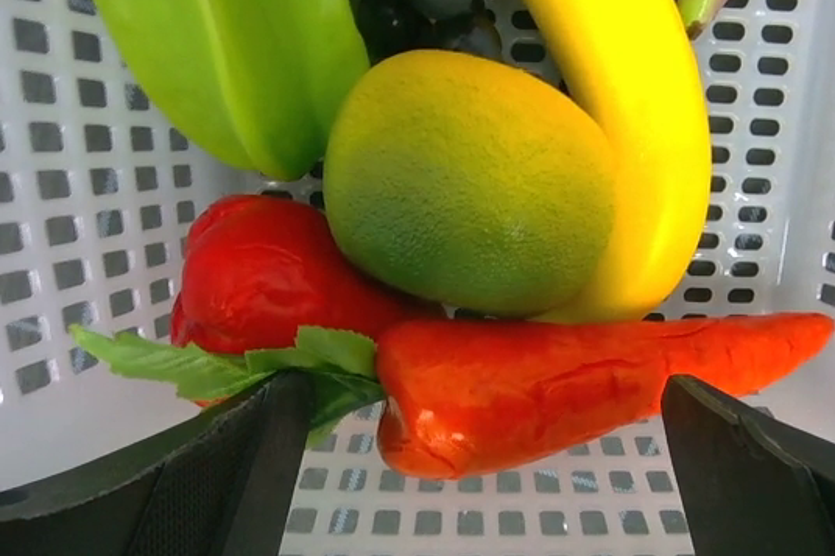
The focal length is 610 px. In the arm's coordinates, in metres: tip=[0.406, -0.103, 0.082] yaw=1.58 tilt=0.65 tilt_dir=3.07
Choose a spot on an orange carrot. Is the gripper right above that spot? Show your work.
Orange carrot: at (489, 396)
Where the gripper would land: (486, 384)
Gap right in the image ≈ 0.001 m
Gap up in the image ≈ 0.001 m
Image right, in the arm's axes = (cos(yaw), sin(yaw)) = (cos(1.58), sin(1.58)) = (-0.009, 1.000)
Image up, in the arm's axes = (-sin(yaw), cos(yaw)) = (-1.000, -0.009)
Move = gap right · image right + gap up · image up = 0.001 · (-0.009, 1.000) + 0.001 · (-1.000, -0.009) = (-0.001, 0.001) m
Goal = tip + move = (0.406, -0.103) + (-0.001, 0.001) = (0.405, -0.102) m
Length of the move = √((-0.001)² + 0.001²) = 0.001 m
Lined up (within 0.02 m)? 0.001 < 0.02, so yes
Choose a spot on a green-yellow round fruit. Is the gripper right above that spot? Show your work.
Green-yellow round fruit: at (469, 175)
Where the gripper would land: (486, 384)
Gap right in the image ≈ -0.004 m
Gap up in the image ≈ 0.050 m
Image right, in the arm's axes = (cos(yaw), sin(yaw)) = (cos(1.58), sin(1.58)) = (-0.009, 1.000)
Image up, in the arm's axes = (-sin(yaw), cos(yaw)) = (-1.000, -0.009)
Move = gap right · image right + gap up · image up = -0.004 · (-0.009, 1.000) + 0.050 · (-1.000, -0.009) = (-0.050, -0.004) m
Goal = tip + move = (0.406, -0.103) + (-0.050, -0.004) = (0.356, -0.107) m
Length of the move = √((-0.050)² + (-0.004)²) = 0.050 m
Lined up (within 0.02 m)? 0.050 ≥ 0.02, so no
